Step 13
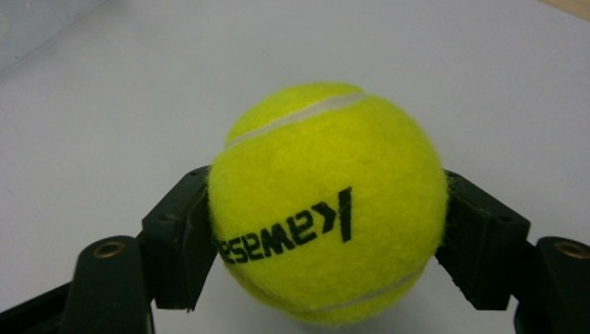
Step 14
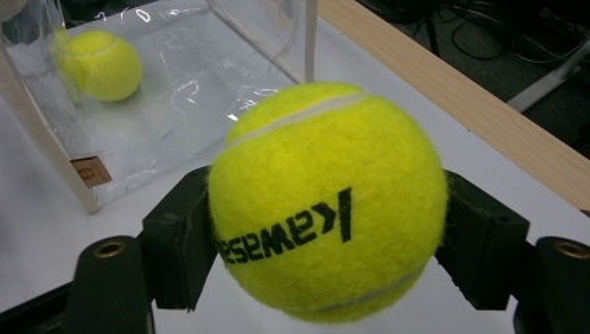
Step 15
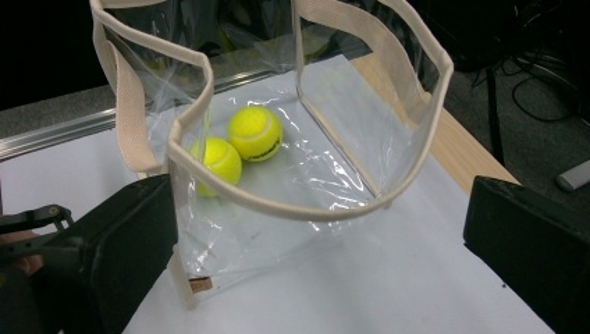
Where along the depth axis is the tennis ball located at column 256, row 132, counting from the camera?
The tennis ball located at column 256, row 132 sits about 355 mm away.

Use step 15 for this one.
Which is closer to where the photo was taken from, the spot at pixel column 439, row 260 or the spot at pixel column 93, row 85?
The closer one is the spot at pixel column 439, row 260.

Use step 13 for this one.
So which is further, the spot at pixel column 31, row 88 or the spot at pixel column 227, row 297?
The spot at pixel column 31, row 88, by depth.

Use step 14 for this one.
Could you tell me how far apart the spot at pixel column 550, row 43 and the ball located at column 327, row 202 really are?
Approximately 1898 mm.

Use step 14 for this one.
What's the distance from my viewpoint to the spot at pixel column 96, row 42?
Depth: 277 mm.

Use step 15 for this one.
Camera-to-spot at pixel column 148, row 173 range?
About 211 mm from the camera.

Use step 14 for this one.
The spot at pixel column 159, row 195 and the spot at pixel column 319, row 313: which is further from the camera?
The spot at pixel column 159, row 195, I'd say.

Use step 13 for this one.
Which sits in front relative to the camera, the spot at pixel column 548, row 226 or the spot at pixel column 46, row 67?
Closer: the spot at pixel column 548, row 226

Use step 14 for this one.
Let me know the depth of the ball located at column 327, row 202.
That's 63 mm.

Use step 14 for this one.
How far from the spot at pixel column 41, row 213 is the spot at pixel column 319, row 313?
approx 285 mm

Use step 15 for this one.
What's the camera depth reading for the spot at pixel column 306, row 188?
Approximately 374 mm.

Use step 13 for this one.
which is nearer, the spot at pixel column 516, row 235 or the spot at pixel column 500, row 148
I'd say the spot at pixel column 516, row 235.

